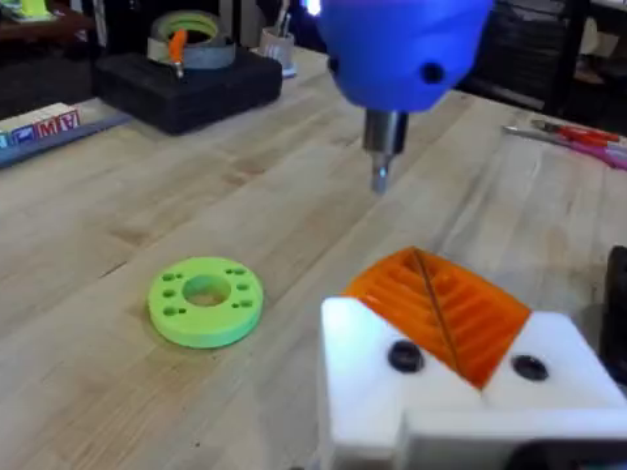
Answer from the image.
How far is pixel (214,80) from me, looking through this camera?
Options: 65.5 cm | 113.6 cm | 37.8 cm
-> 65.5 cm
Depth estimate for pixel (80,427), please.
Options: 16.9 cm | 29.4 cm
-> 29.4 cm
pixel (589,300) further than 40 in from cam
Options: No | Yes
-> No
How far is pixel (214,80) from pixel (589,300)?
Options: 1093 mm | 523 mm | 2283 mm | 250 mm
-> 523 mm
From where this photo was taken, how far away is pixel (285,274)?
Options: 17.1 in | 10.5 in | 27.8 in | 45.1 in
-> 17.1 in
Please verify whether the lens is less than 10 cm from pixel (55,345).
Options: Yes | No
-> No
